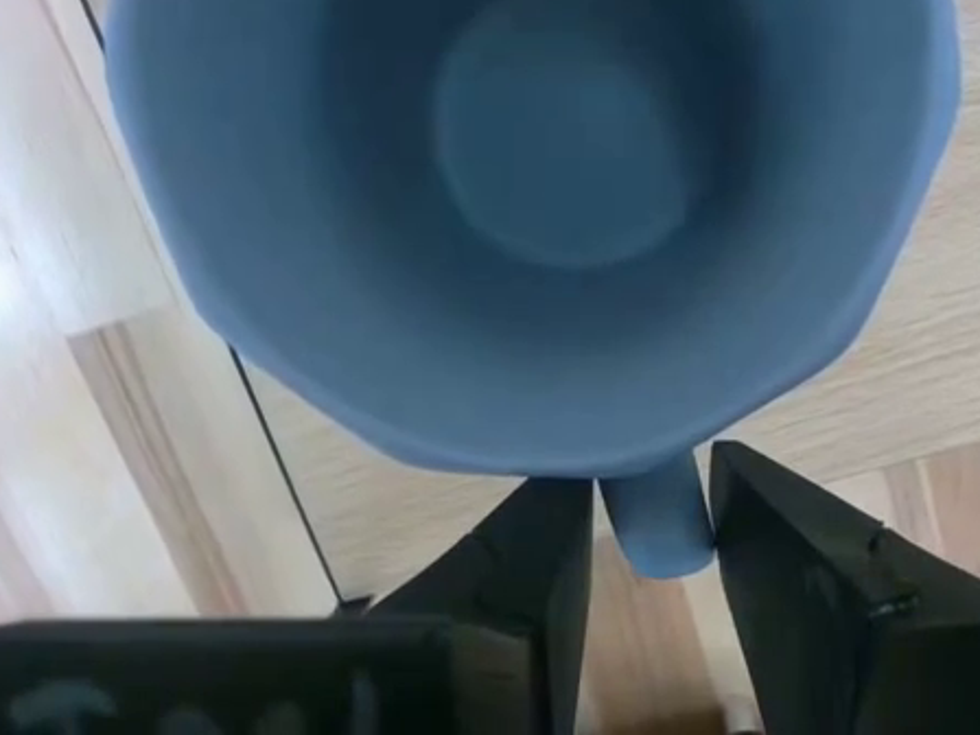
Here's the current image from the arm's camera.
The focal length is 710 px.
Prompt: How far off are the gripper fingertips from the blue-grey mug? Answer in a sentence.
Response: Distance is 7.1 centimetres.

